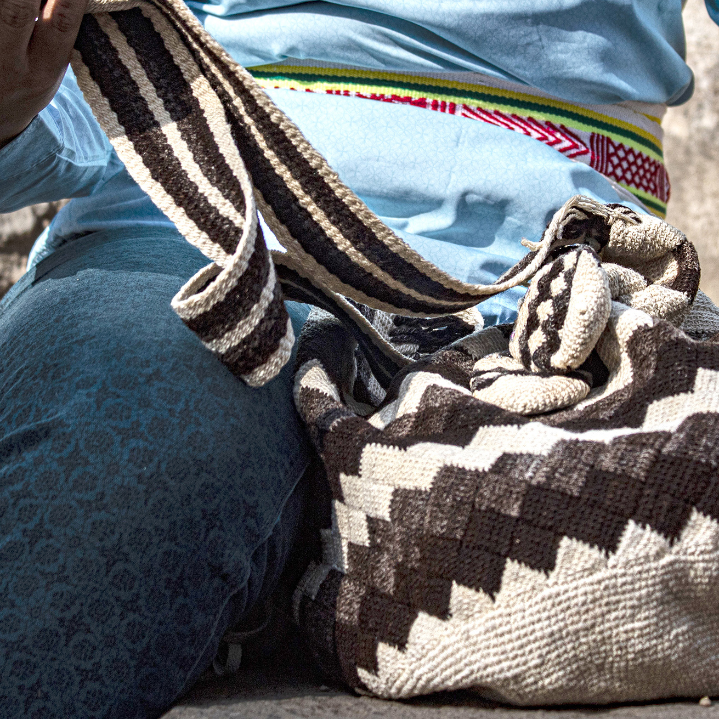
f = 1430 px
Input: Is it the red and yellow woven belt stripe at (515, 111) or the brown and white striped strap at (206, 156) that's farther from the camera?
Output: red and yellow woven belt stripe
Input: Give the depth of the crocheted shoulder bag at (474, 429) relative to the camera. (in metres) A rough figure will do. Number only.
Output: 0.84
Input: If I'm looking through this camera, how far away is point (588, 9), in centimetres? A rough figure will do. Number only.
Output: 112
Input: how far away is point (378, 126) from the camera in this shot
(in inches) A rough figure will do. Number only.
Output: 42
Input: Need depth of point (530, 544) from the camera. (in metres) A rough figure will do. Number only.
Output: 0.80
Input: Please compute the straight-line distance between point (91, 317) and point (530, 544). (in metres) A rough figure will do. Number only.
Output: 0.31
